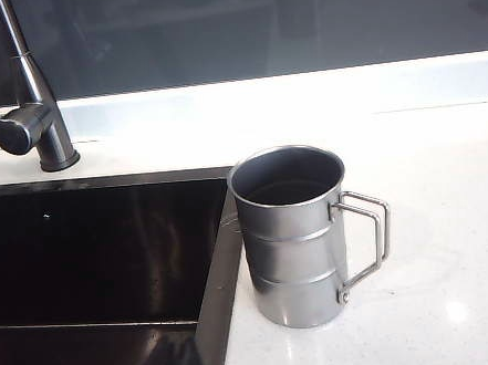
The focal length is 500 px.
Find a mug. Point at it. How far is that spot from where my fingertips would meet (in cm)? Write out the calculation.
Where the fingertips would meet: pixel (179, 359), depth ≈ 9.6 cm
Mug: pixel (284, 187), depth ≈ 36.2 cm
Ahead = object depth − fingertip depth = 36.2 − 9.6 = 26.6 cm
Right of the fingertips ≈ 5.1 cm
Down from the fingertips ≈ -2.0 cm
Total distance = √(ahead² + right² + down²) = √(26.6² + 5.1² + (-2.0)²) = 27.2 cm
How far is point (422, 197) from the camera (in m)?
0.449
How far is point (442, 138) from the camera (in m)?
0.531
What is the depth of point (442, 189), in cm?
45.4
